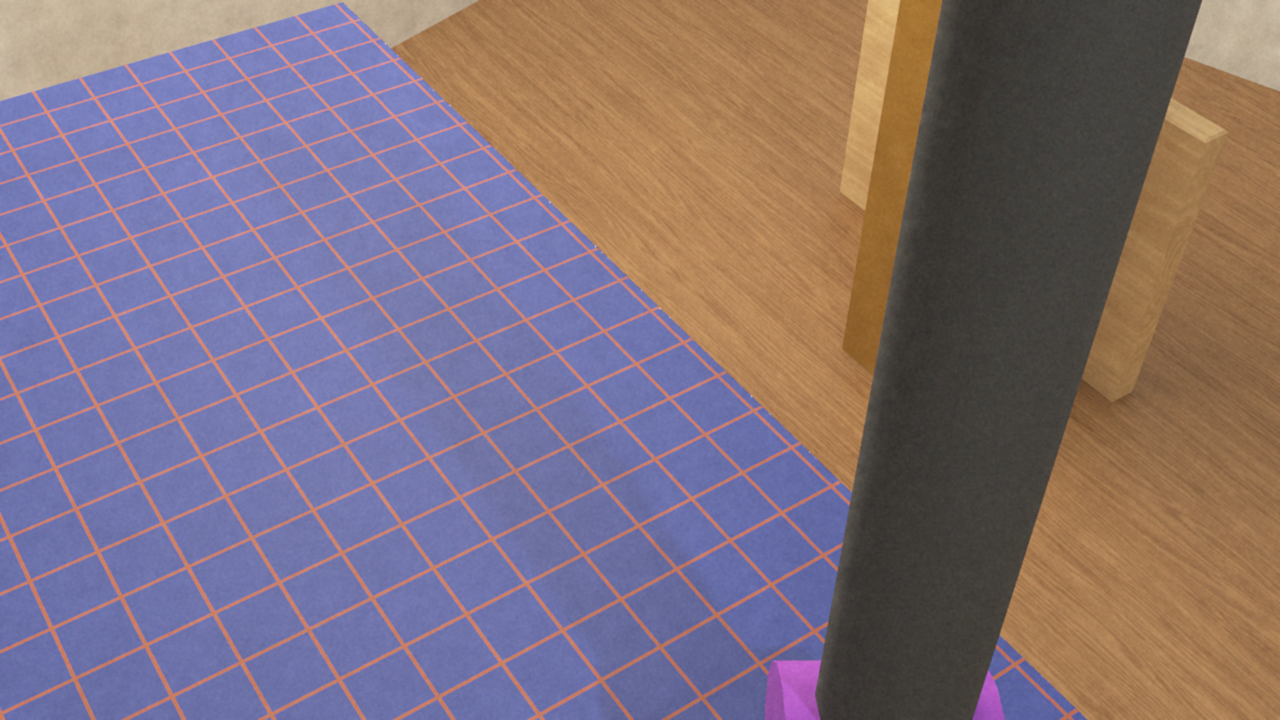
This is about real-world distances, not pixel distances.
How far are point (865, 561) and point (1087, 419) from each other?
1857 mm

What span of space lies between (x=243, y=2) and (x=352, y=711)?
7.036ft

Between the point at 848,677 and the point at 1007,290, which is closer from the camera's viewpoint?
the point at 1007,290

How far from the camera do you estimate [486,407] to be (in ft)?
3.142

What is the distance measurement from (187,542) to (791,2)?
260.3 cm

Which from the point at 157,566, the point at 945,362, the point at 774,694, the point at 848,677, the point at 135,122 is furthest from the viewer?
the point at 135,122

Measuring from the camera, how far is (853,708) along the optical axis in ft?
1.825

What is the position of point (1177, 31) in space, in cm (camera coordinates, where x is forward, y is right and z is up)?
(35.5, 13.6, 8.3)

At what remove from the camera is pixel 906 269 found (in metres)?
0.428

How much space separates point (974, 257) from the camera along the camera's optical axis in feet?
1.314

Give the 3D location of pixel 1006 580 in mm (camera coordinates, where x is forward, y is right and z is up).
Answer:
(501, 131, -79)

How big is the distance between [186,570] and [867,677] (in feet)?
1.567

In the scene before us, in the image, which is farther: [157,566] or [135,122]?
[135,122]

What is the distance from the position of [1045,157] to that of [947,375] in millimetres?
84

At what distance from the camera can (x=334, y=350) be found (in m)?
0.996

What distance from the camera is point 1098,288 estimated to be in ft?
1.351

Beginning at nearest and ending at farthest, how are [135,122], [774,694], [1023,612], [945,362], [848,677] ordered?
[945,362]
[848,677]
[774,694]
[135,122]
[1023,612]

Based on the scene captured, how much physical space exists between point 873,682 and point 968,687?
0.037 meters

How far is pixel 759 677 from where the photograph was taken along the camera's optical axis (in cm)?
80.4

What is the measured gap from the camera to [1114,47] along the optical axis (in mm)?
349

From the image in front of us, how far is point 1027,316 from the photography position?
16.06 inches

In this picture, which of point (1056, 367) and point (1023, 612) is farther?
point (1023, 612)

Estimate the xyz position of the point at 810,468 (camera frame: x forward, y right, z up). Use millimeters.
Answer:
(924, 112, -72)
